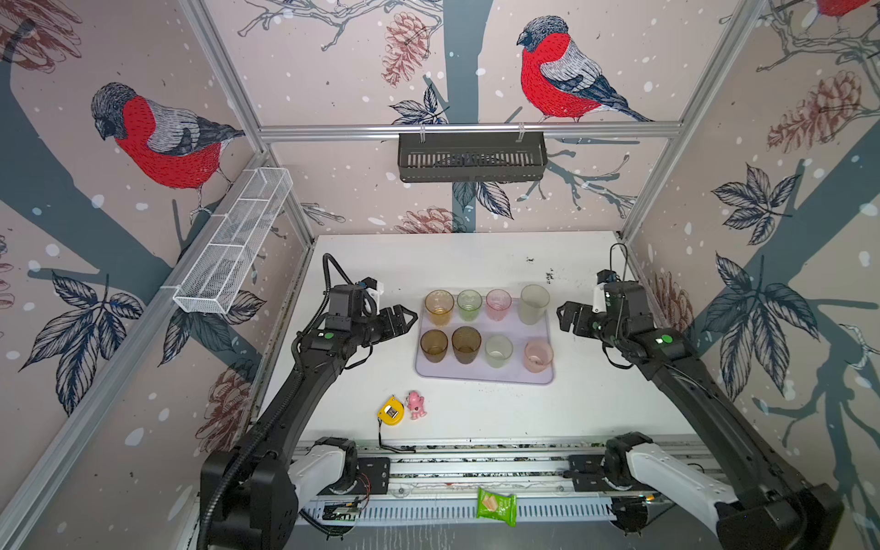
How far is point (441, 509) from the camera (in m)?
0.708
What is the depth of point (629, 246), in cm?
124.4
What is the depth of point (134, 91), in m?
0.606
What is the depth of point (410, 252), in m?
1.240
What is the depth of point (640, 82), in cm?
87.3
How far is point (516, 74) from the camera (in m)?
0.864
